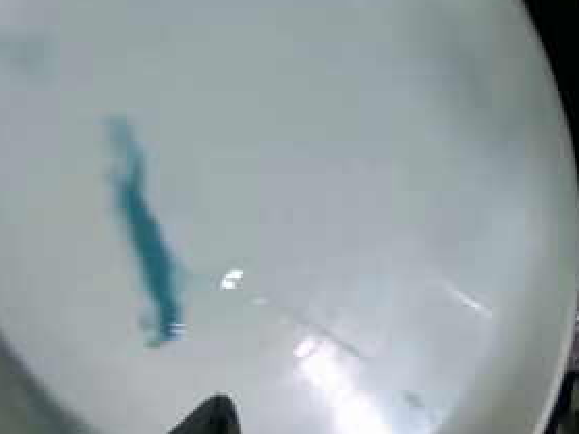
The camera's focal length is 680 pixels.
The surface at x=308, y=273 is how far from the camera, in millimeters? roughly 163 millimeters
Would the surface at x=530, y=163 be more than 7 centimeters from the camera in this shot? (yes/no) yes
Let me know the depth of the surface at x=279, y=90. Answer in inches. roughly 5.9 inches
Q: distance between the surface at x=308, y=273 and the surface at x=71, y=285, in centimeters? roughly 6.9 centimeters
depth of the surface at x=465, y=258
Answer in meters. roughly 0.139 meters
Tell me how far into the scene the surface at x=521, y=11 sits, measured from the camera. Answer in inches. roughly 4.2 inches
